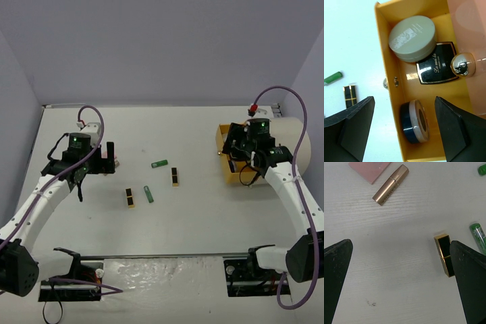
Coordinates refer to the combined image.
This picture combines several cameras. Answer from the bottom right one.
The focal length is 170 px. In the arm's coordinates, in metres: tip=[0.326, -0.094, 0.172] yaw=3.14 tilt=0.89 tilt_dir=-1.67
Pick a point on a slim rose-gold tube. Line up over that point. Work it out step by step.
Slim rose-gold tube: at (390, 184)
Where the gripper would land: (393, 233)
Offset right in the image ≈ -0.006 m
Offset up in the image ≈ 0.084 m
Image right, in the arm's axes = (cos(yaw), sin(yaw)) = (cos(3.14), sin(3.14)) = (-1.000, 0.002)
Image up, in the arm's axes = (-sin(yaw), cos(yaw)) = (-0.002, -1.000)
Move = offset right * image right + offset up * image up = -0.006 * (-1.000, 0.002) + 0.084 * (-0.002, -1.000) = (0.006, -0.084) m
Target = tip + move = (0.326, -0.094) + (0.006, -0.084) = (0.332, -0.178) m
Length of the move = sqrt(0.006^2 + (-0.084)^2) = 0.084 m
Lined up to begin with (within 0.02 m)? 0.084 >= 0.02, so no
